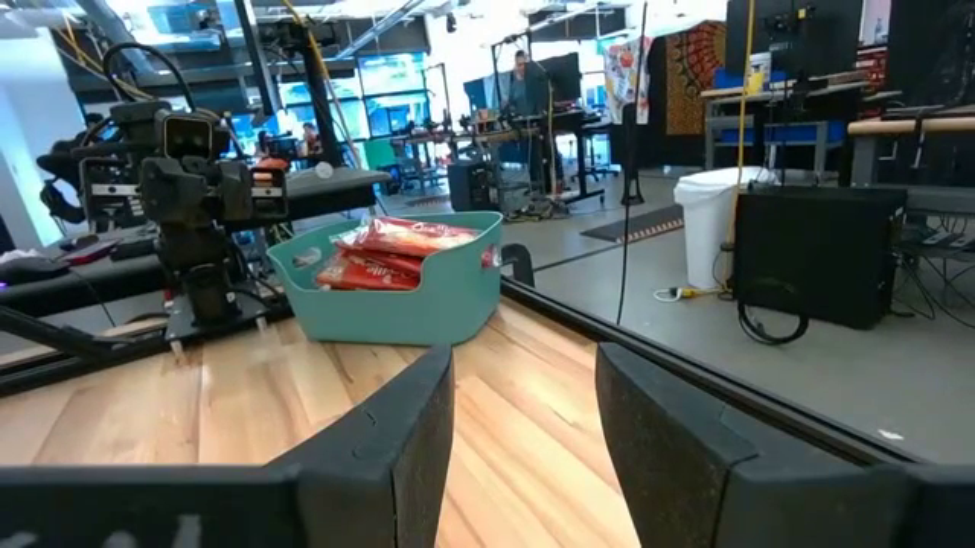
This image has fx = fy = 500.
What side-to-side motion aligns the claw with the teal basket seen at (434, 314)? Answer in a sentence.
It comes to 6.4 cm left.
What forward advance puts the fingertips level with the teal basket? Tell me briefly.
About 39.2 cm, forward only.
